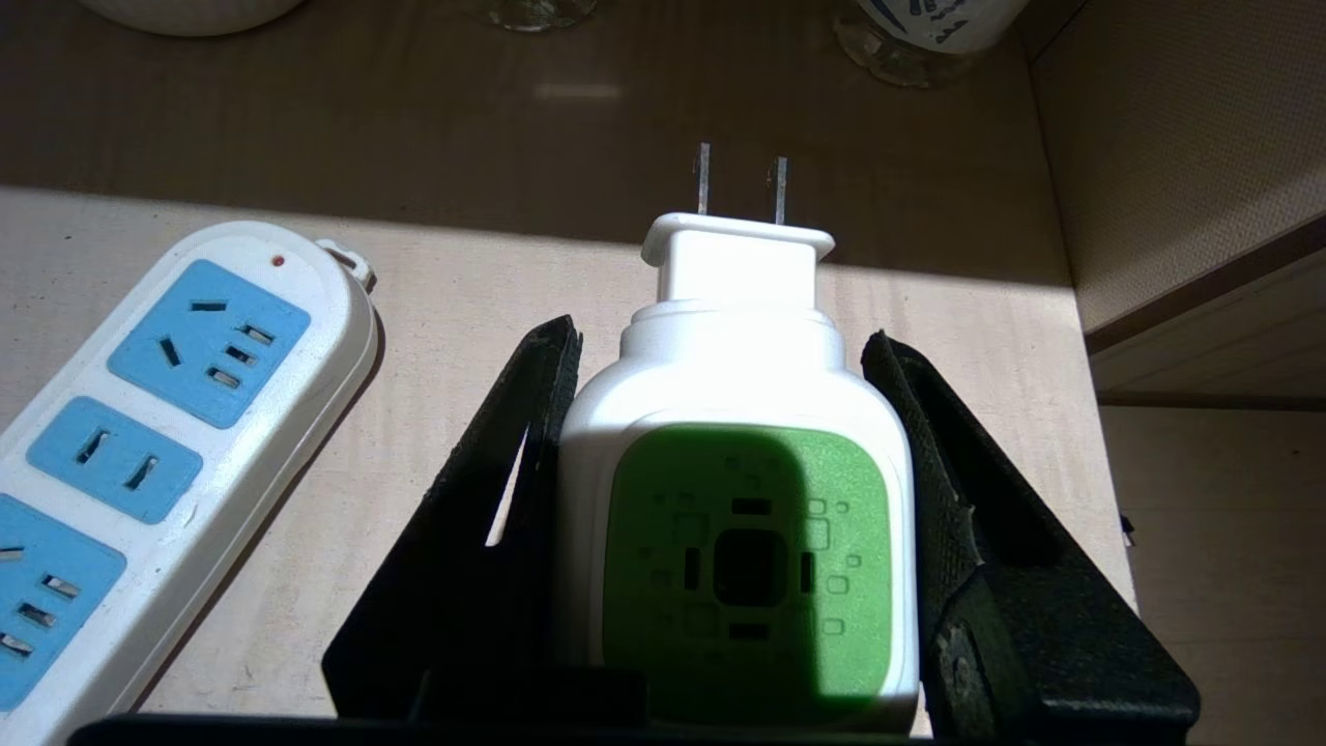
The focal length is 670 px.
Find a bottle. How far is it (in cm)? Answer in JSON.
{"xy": [733, 586], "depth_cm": 7.6}
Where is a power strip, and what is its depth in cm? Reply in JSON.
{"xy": [159, 447], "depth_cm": 16.3}
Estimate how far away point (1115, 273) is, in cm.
23.9
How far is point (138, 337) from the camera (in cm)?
17.0
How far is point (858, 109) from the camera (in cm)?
27.2
